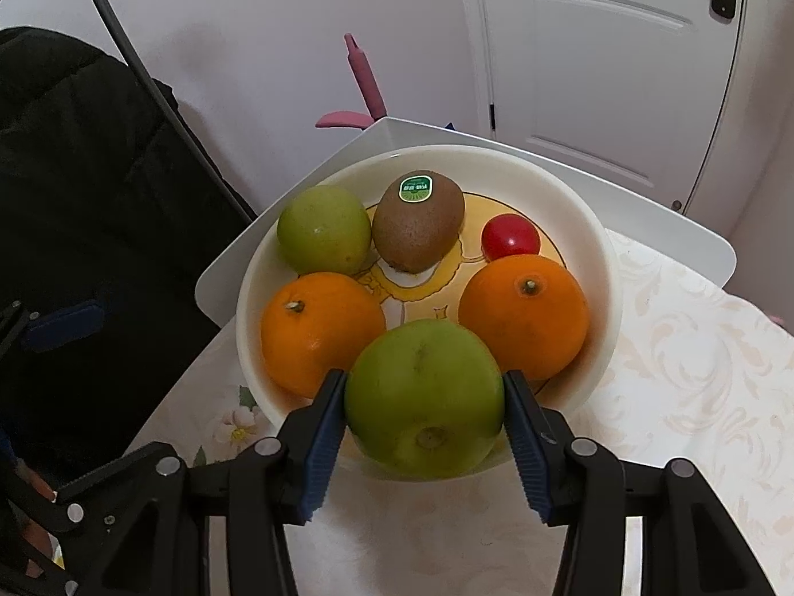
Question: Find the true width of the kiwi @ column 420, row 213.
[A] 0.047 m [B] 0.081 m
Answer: [A]

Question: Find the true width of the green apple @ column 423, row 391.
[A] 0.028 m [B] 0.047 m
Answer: [B]

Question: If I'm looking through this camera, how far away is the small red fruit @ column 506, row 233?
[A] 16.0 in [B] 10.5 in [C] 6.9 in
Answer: [C]

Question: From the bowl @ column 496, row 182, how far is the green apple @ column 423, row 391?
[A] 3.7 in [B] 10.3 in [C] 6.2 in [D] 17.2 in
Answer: [C]

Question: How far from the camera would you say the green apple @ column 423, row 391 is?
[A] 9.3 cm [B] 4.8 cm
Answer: [A]

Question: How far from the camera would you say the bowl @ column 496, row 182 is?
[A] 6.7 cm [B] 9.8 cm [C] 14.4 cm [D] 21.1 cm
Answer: [D]

